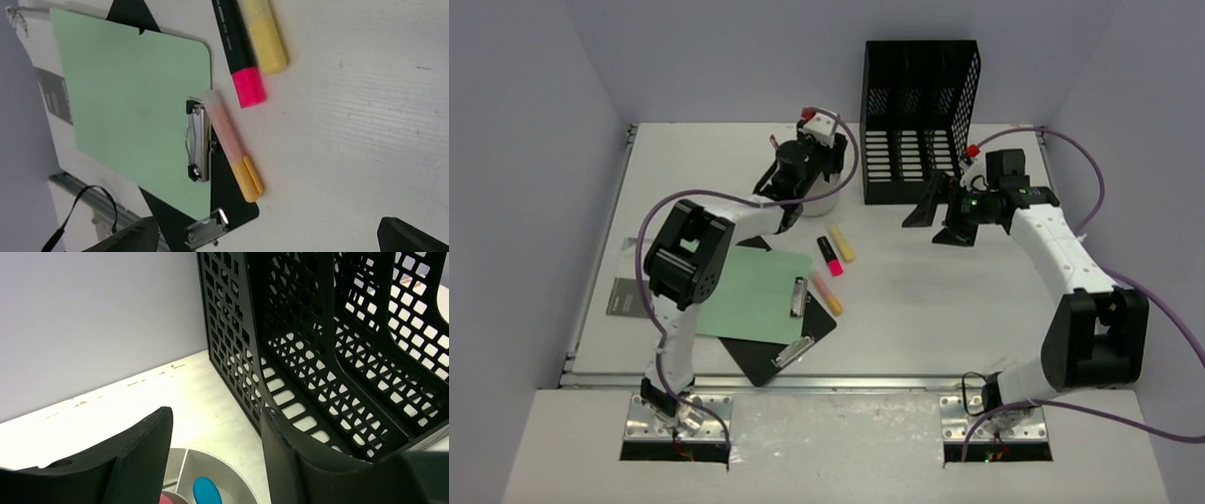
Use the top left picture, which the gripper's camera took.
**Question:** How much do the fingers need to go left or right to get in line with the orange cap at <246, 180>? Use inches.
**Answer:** For the orange cap at <246, 180>: 0.8 in to the left.

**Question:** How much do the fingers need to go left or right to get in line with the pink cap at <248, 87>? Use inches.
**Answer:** For the pink cap at <248, 87>: 0.7 in to the left.

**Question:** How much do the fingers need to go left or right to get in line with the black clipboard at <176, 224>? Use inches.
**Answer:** For the black clipboard at <176, 224>: 4.9 in to the left.

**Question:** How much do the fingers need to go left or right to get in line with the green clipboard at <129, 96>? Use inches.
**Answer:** For the green clipboard at <129, 96>: 6.9 in to the left.

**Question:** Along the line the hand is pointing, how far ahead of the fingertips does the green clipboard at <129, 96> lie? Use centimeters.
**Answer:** Still 31.4 cm.

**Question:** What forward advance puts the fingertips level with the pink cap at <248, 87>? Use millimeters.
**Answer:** Around 199 mm forward.

